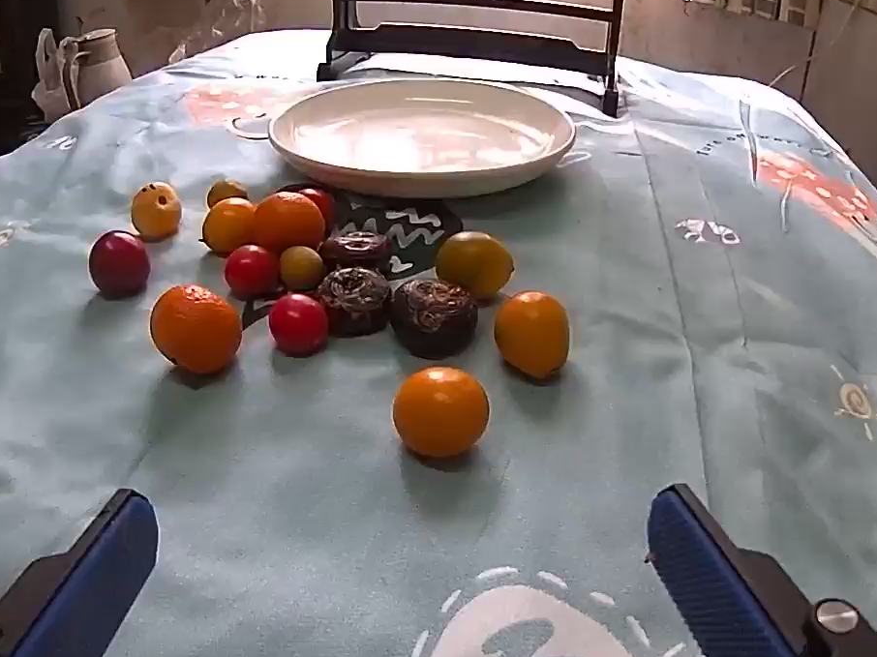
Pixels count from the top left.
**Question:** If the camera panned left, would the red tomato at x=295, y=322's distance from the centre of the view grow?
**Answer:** no

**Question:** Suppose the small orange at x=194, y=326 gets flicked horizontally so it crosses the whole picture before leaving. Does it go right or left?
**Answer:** right

